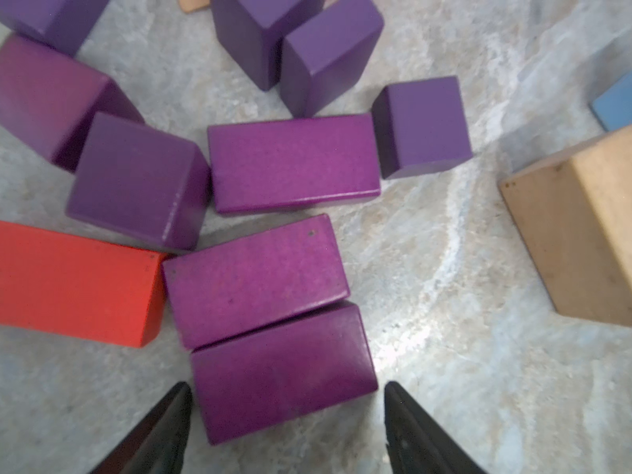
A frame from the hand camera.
1. Give me the direct distance from the dark purple painted wooden brick at [283, 374] to the plain tan wooden block at [595, 229]. Measure in centimeters. Reply in plain English.
Estimated: 11.3 cm.
2. Measure the red painted rectangular block at [49, 282] to the floor at [489, 369], straight line. Measure in centimeters. Reply in plain English.
Just about 16.4 cm.
3. What's the distance to the point at [132, 267] from the camera position? Measure in centimeters. Reply in plain English.
Approximately 7.9 cm.
4. What's the distance between the point at [341, 334] and the point at [562, 458]? Measure in centimeters. Reply in plain English.
My estimate is 11.1 cm.
5. If I'm looking through this camera, how far away is the dark purple painted wooden brick at [283, 374]? Measure in centimeters. Reply in plain English.
Approximately 8.8 cm.
6. How far from the camera would you say the plain tan wooden block at [595, 229] is? Measure in centimeters. Reply in plain English.
Approximately 9.8 cm.
7. Identify the one closer to the camera: the floor at [489, 369] or the point at [341, 334]. Reply in plain English.
The point at [341, 334] is nearer the lens.
8. what depth is the red painted rectangular block at [49, 282] at
Measure in centimeters. Reply in plain English.
The red painted rectangular block at [49, 282] sits about 7.4 cm away.
